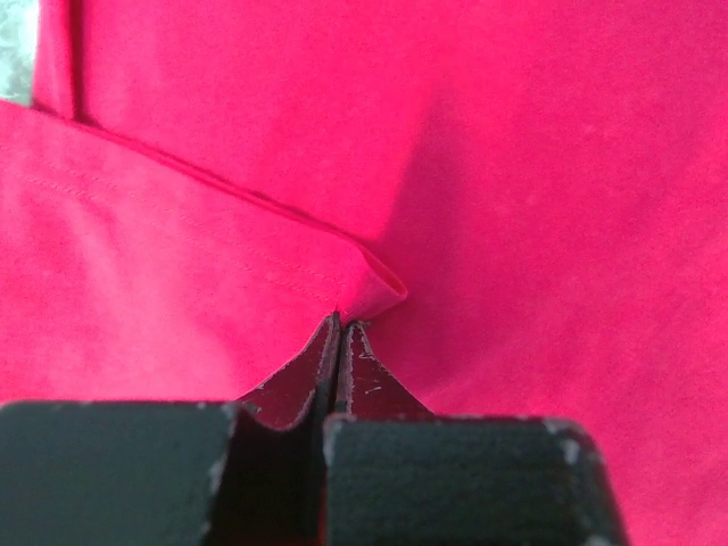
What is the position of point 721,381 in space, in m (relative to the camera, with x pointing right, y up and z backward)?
(0.108, -0.032, -0.133)

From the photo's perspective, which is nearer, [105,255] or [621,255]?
[621,255]

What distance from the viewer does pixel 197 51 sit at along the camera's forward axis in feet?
0.469

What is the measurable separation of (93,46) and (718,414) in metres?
0.234

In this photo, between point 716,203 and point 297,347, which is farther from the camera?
point 297,347

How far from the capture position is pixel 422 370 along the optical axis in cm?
15.2

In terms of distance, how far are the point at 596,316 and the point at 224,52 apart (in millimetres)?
143

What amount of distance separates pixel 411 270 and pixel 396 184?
2.8 cm

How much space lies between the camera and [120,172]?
159 mm

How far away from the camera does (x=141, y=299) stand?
0.173 m

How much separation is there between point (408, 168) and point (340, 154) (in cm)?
2.2

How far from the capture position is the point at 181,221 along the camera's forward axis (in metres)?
0.158

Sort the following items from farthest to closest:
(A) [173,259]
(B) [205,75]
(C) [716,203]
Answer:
(A) [173,259] → (B) [205,75] → (C) [716,203]

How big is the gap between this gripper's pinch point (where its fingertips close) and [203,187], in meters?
0.068

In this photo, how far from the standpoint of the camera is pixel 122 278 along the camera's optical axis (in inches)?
6.79

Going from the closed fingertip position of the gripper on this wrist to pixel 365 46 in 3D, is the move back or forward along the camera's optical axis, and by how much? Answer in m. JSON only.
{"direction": "back", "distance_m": 0.018}

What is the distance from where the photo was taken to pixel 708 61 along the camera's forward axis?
0.380 feet

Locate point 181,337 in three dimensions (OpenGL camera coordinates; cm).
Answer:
(-7.0, -2.4, -17.3)

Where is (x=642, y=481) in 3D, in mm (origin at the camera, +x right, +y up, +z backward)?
(91, -67, -144)

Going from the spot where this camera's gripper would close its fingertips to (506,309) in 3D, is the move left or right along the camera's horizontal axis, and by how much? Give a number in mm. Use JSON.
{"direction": "right", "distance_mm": 52}

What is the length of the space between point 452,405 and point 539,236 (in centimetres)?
6.3

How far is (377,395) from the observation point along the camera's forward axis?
0.084 meters

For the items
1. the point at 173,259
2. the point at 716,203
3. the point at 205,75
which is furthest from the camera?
the point at 173,259

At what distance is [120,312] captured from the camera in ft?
0.578

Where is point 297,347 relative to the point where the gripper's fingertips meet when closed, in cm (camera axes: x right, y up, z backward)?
(-1.7, -0.8, -1.0)

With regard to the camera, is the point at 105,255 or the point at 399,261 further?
the point at 105,255

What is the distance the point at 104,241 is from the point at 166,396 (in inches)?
2.61
